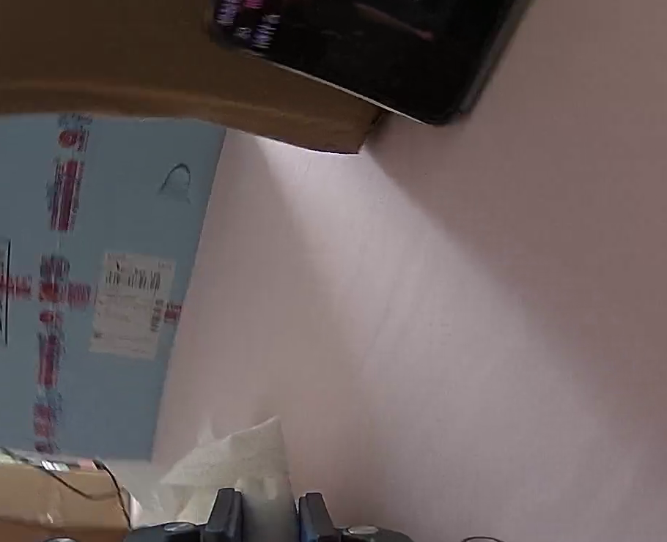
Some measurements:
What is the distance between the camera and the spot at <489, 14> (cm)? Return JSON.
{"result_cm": 12.5}
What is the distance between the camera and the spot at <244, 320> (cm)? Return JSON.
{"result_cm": 32.8}
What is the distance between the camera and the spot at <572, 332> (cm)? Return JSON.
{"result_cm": 9.6}
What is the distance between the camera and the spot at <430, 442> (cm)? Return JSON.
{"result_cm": 13.2}
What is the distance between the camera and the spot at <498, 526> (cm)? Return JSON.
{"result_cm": 10.1}
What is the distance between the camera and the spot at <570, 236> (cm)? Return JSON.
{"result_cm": 10.2}
